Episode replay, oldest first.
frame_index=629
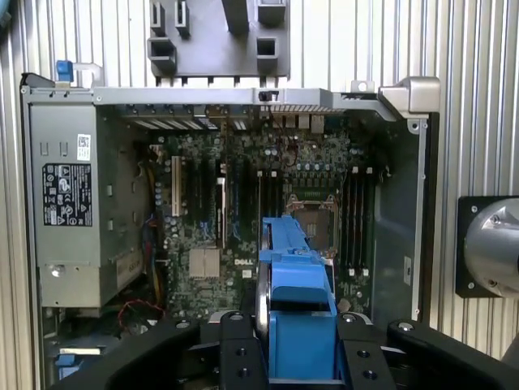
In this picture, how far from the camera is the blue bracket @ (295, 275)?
~0.118 metres
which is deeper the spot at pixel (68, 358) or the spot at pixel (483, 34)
The spot at pixel (483, 34)
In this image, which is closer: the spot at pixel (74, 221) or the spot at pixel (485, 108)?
The spot at pixel (74, 221)
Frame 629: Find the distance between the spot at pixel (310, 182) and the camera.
~0.467 metres
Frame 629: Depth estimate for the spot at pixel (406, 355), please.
~0.108 metres
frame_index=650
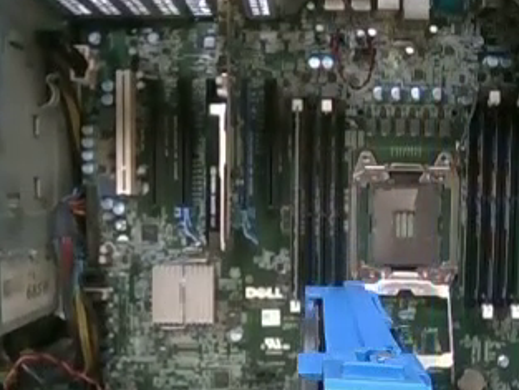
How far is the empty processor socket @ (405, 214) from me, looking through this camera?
~0.466 metres
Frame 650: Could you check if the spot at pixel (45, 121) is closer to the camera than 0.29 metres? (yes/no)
No
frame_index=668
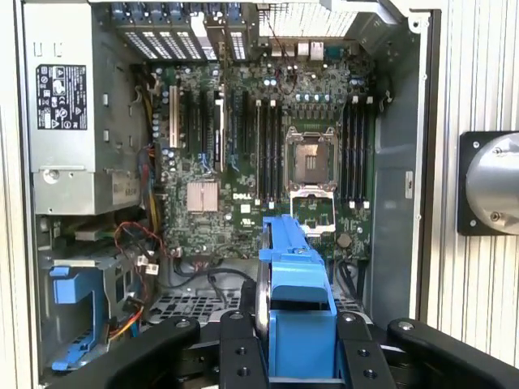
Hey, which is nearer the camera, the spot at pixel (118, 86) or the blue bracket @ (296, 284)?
The blue bracket @ (296, 284)
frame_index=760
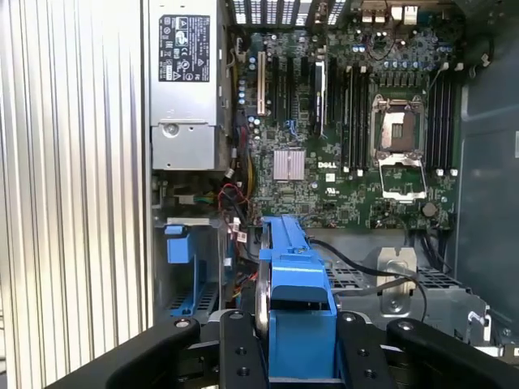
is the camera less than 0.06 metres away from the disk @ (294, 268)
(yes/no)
No
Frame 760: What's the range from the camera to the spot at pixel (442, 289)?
~0.402 metres
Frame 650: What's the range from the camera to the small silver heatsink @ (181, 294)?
~0.473 metres
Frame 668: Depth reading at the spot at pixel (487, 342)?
~0.512 metres
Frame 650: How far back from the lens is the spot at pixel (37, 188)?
~0.424 metres
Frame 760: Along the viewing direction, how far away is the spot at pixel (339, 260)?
~0.488 metres
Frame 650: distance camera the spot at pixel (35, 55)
~0.426 metres
